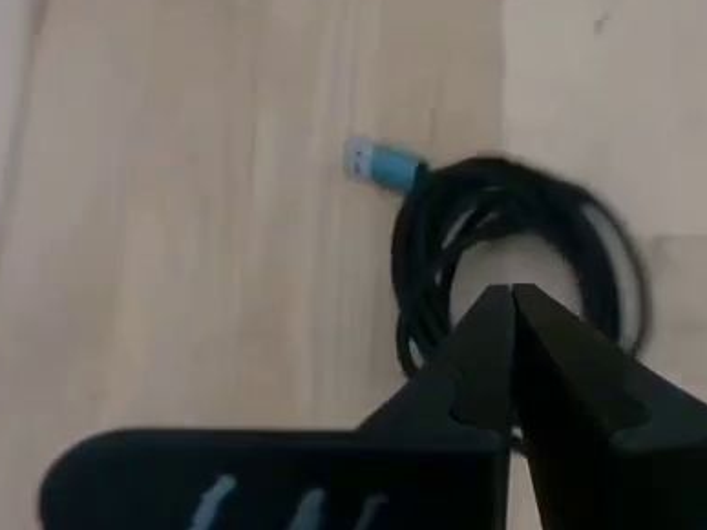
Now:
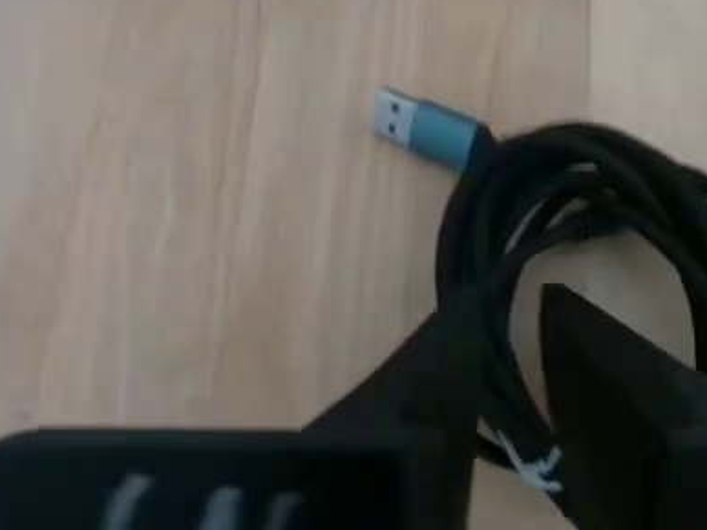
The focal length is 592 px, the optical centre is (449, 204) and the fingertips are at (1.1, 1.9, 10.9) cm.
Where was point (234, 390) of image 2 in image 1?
[250, 374]
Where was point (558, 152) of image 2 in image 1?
[471, 176]
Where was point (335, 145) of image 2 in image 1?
[314, 181]
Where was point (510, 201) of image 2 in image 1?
[442, 214]
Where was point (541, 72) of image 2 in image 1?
[467, 116]
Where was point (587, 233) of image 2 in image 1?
[498, 234]
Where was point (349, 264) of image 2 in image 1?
[330, 269]
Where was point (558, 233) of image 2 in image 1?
[476, 235]
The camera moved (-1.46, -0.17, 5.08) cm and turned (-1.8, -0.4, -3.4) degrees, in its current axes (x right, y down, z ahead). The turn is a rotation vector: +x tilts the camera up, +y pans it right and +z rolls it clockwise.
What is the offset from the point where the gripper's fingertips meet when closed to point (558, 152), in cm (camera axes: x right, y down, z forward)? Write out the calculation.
In image 1: (471, 176)
Lens distortion: small
Without the rotation = (471, 176) rotated by (1.8, 0.4, 3.4) degrees = (477, 159)
Disparity in x = 477 - 558 = -81 px
Pixels from centre = 477 - 449 = 28 px
Depth = (focal length × move right - pixels from centre × move ahead) / disparity = (592 × (-1.46) - 28 × 5.08) / (-81) = (-864.32 - 142.24) / (-81) = -1006.56 / (-81) = 12.4 cm
Right of the camera = (x - centre x) × depth / focal length = (558 - 449) × 12.4 / 592 = 2.3 cm
Down from the camera = (y - centre y) × depth / focal length = (152 - 204) × 12.4 / 592 = -1.1 cm
From the fingertips = (right, down, depth) - fingertips = (2.3, -1.1, 12.4) - (1.1, 1.9, 10.9) = (1.2, -3.0, 1.5) cm
Between the fingers? no
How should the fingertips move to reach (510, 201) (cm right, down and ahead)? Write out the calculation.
In image 1: (442, 214)
Lens distortion: small
Without the rotation = (442, 214) rotated by (1.8, 0.4, 3.4) degrees = (446, 195)
Disparity in x = 446 - 510 = -64 px
Pixels from centre = 446 - 449 = -3 px
Depth = (focal length × move right - pixels from centre × move ahead) / disparity = (592 × (-1.46) - (-3) × 5.08) / (-64) = (-864.32 - (-15.24)) / (-64) = -849.08 / (-64) = 13.3 cm
Right of the camera = (x - centre x) × depth / focal length = (510 - 449) × 13.3 / 592 = 1.4 cm
Down from the camera = (y - centre y) × depth / focal length = (201 - 204) × 13.3 / 592 = -0.1 cm
From the fingertips = (right, down, depth) - fingertips = (1.4, -0.1, 13.3) - (1.1, 1.9, 10.9) = (0.3, -2.0, 2.4) cm
Between the fingers? no
